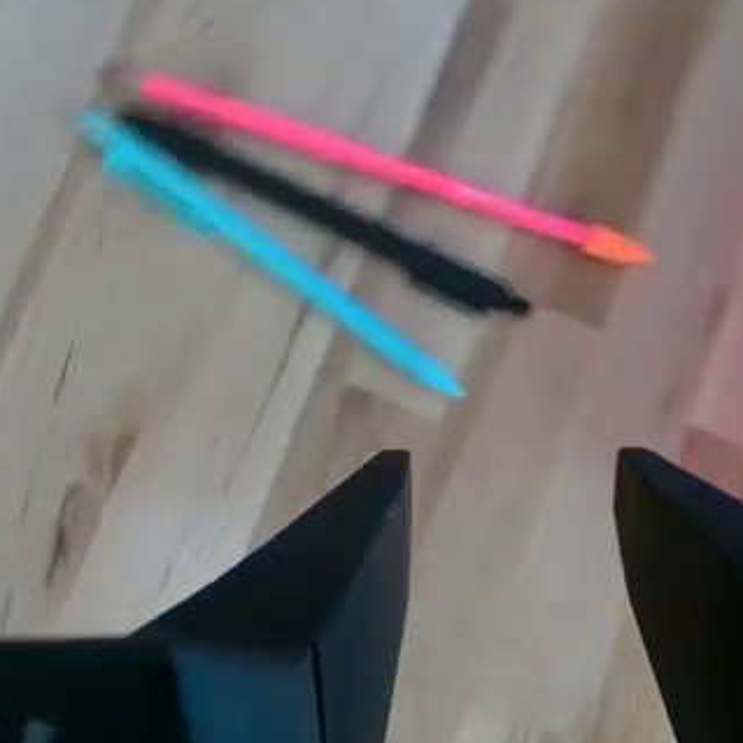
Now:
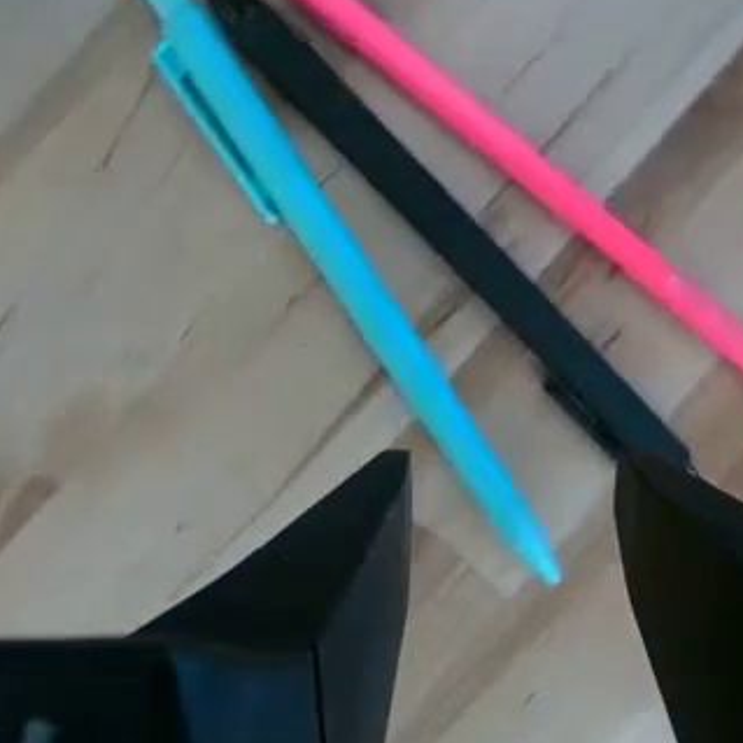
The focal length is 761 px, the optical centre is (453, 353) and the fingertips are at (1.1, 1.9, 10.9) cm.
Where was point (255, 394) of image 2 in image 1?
[234, 341]
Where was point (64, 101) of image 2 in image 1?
[62, 211]
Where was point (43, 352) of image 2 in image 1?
[100, 360]
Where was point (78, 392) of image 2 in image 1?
[129, 378]
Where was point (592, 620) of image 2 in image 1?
[499, 415]
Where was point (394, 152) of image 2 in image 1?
[267, 176]
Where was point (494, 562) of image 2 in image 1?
[421, 400]
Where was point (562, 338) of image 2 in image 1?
[410, 250]
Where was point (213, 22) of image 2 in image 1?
[132, 135]
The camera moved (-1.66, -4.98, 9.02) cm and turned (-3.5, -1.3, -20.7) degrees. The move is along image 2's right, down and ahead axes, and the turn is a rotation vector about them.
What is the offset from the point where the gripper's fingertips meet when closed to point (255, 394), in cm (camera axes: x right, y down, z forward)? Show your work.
Match in image 1: (234, 341)
Lens distortion: small
Corrected for the turn = (234, 341) rotated by (3.5, 1.3, 20.7) degrees = (278, 222)
Disparity in y = 222 - 394 = -172 px
Pixels from centre = 222 - 353 = -131 px
Depth = (focal length × move down - pixels from centre × move ahead) / disparity = (761 × (-4.98) - (-131) × 9.02) / (-172) = (-3789.78 - (-1181.62)) / (-172) = -2608.16 / (-172) = 15.2 cm
Right of the camera = (x - centre x) × depth / focal length = (255 - 453) × 15.2 / 761 = -4.0 cm
Down from the camera = (y - centre y) × depth / focal length = (394 - 353) × 15.2 / 761 = 0.8 cm
From the fingertips = (right, down, depth) - fingertips = (-4.0, 0.8, 15.2) - (1.1, 1.9, 10.9) = (-5.1, -1.1, 4.3) cm
Between the fingers? no
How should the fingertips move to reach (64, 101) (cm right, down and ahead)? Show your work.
Match in image 1: (62, 211)
Lens distortion: small
Corrected for the turn = (62, 211) rotated by (3.5, 1.3, 20.7) degrees = (160, 37)
Disparity in x = 160 - 64 = 96 px
Pixels from centre = 160 - 453 = -293 px
Depth = (focal length × move right - pixels from centre × move ahead) / disparity = (761 × (-1.66) - (-293) × 9.02) / 96 = (-1263.26 - (-2642.86)) / 96 = 1379.6 / 96 = 14.4 cm
Right of the camera = (x - centre x) × depth / focal length = (64 - 453) × 14.4 / 761 = -7.4 cm
Down from the camera = (y - centre y) × depth / focal length = (101 - 353) × 14.4 / 761 = -4.8 cm
From the fingertips = (right, down, depth) - fingertips = (-7.4, -4.8, 14.4) - (1.1, 1.9, 10.9) = (-8.5, -6.7, 3.5) cm
Between the fingers? no
